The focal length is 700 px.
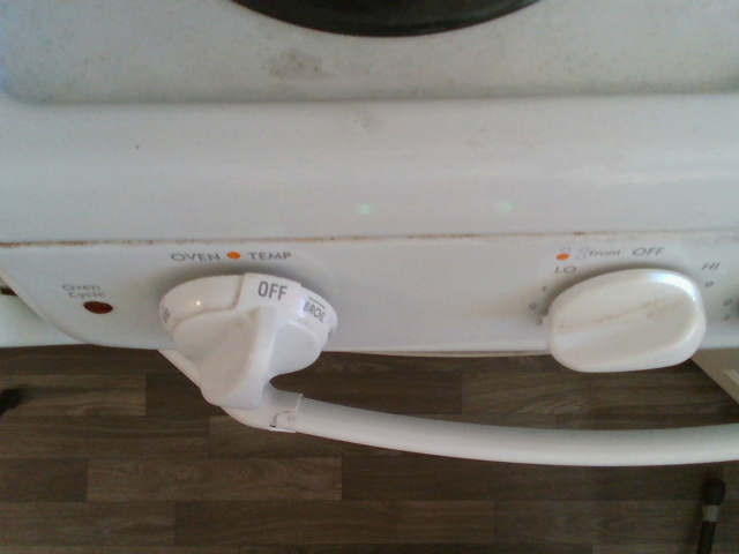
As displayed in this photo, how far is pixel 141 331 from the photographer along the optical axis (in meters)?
0.259

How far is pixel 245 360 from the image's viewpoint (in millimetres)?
218

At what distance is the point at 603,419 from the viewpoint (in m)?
1.057

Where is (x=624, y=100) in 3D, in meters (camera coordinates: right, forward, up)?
(0.070, 0.194, 0.047)

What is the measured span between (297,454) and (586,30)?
92.9cm

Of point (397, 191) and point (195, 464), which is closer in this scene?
point (397, 191)

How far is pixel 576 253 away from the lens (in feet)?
0.732

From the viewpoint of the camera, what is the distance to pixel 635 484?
41.48 inches

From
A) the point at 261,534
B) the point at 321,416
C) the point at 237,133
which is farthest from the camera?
the point at 261,534

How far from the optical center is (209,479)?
1.049m

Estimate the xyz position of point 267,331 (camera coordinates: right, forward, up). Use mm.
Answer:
(-32, 217, -19)

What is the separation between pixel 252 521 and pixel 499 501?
36.8cm

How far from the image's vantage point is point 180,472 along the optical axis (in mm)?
1049

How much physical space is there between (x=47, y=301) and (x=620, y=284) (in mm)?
189

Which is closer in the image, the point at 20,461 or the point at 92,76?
the point at 92,76

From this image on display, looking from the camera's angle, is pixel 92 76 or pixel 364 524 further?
pixel 364 524

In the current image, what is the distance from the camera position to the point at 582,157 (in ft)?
0.629

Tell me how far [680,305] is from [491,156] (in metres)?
0.088

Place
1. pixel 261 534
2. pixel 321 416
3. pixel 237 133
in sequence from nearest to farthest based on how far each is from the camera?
1. pixel 237 133
2. pixel 321 416
3. pixel 261 534

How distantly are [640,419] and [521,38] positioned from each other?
972 mm

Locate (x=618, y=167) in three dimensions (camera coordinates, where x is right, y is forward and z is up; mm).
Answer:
(68, 193, 28)

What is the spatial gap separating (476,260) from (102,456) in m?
0.974

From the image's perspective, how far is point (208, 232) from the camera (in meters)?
0.208
